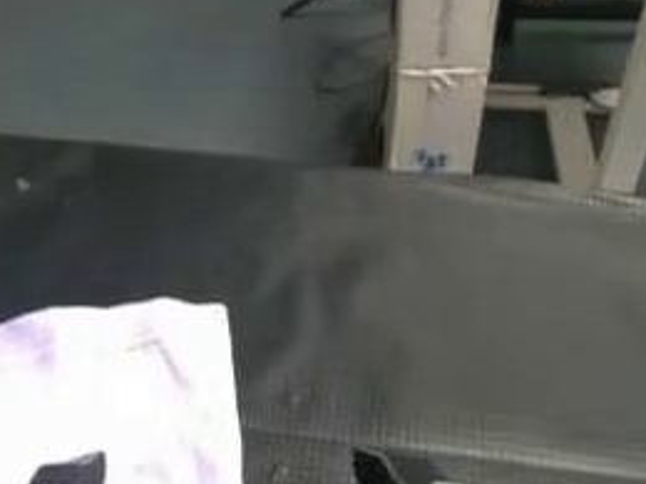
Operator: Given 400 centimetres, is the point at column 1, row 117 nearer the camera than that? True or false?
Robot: true
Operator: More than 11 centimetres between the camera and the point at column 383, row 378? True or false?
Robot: true
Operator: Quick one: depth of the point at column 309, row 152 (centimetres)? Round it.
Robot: 177 centimetres
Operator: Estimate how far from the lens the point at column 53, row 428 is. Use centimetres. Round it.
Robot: 25 centimetres
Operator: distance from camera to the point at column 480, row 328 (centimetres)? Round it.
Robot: 29 centimetres
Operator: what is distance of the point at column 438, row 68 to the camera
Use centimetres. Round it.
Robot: 108 centimetres
